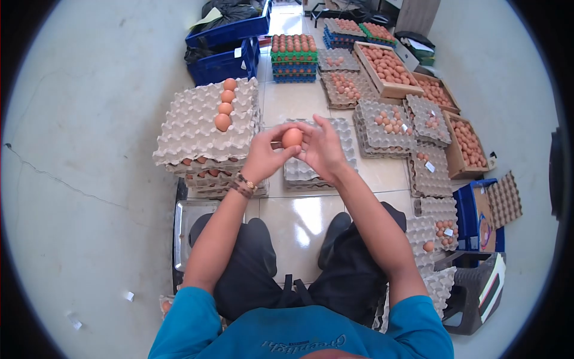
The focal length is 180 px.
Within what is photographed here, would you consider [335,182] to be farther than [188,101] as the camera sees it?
No

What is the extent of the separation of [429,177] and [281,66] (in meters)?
1.096

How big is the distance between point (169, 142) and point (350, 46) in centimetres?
150.8

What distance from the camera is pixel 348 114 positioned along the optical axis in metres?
1.016

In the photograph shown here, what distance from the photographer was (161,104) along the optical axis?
63.8 centimetres

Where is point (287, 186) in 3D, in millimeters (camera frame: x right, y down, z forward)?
(18, 55, 833)

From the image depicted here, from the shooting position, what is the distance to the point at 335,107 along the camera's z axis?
39.79 inches

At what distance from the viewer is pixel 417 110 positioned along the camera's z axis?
805mm

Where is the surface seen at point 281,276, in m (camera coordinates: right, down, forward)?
(-0.006, 0.440, 0.702)

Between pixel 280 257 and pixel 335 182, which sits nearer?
pixel 335 182

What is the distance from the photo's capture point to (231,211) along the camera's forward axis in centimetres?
32.0

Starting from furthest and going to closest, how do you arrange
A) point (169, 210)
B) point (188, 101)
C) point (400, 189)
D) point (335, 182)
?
point (400, 189) > point (169, 210) > point (188, 101) > point (335, 182)

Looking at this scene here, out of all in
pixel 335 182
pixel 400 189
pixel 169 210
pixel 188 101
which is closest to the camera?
pixel 335 182

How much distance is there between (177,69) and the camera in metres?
0.699

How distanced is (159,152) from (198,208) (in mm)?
378

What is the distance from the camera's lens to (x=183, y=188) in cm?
84.9

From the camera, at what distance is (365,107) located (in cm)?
86.1

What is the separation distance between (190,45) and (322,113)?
85.5 centimetres

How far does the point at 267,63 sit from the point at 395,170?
45.66 inches

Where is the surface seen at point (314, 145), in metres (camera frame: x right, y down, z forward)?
(0.064, -0.058, 0.368)

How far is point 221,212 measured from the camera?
0.315m

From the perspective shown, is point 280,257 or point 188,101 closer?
point 188,101

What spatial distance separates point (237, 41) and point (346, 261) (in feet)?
3.557
